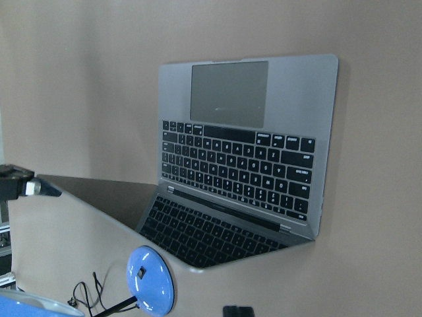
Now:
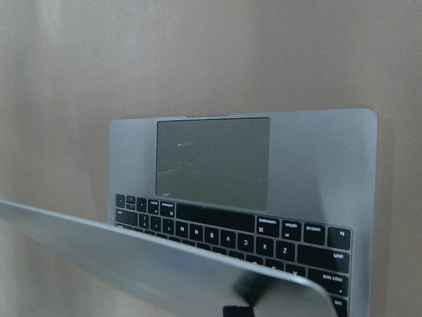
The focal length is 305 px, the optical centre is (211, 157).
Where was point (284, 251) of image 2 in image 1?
[273, 155]
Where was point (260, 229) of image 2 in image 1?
[258, 141]
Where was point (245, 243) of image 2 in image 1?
[248, 151]
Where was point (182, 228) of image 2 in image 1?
[207, 143]
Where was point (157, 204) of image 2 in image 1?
[191, 126]
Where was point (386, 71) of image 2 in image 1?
[347, 27]
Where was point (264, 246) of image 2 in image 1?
[260, 153]
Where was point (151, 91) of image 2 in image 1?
[188, 42]
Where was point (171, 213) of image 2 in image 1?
[200, 132]
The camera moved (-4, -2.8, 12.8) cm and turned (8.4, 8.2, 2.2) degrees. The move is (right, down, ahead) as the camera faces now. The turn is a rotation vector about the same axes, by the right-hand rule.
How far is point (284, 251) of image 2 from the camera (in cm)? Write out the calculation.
Match in image 1: (273, 155)
Lens distortion: small
Without the rotation = (273, 155) rotated by (-8.4, -8.2, -2.2) degrees = (230, 198)
Disparity in x = 230 - 284 = -54 px
Pixels from centre = 230 - 211 = 19 px
Depth = (focal length * move right - pixels from centre * move ahead) / disparity = (305 * (-4) - 19 * 12.8) / (-54) = (-1220 - 243.2) / (-54) = -1463.2 / (-54) = 27.1 cm
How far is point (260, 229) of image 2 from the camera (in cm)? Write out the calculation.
Match in image 1: (258, 141)
Lens distortion: small
Without the rotation = (258, 141) rotated by (-8.4, -8.2, -2.2) degrees = (214, 185)
Disparity in x = 214 - 260 = -46 px
Pixels from centre = 214 - 211 = 3 px
Depth = (focal length * move right - pixels from centre * move ahead) / disparity = (305 * (-4) - 3 * 12.8) / (-46) = (-1220 - 38.4) / (-46) = -1258.4 / (-46) = 27.4 cm
